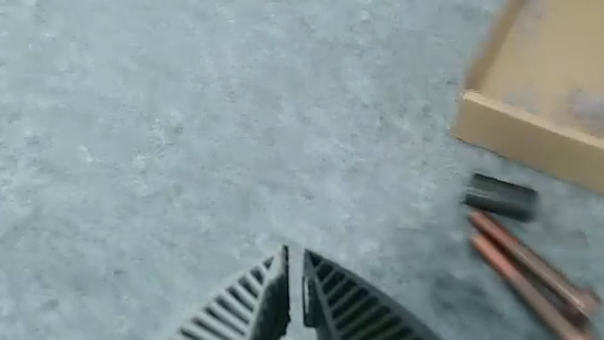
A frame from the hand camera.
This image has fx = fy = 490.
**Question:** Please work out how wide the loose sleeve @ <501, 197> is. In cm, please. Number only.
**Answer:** 1.6

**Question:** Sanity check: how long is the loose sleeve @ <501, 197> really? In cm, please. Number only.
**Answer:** 3.4

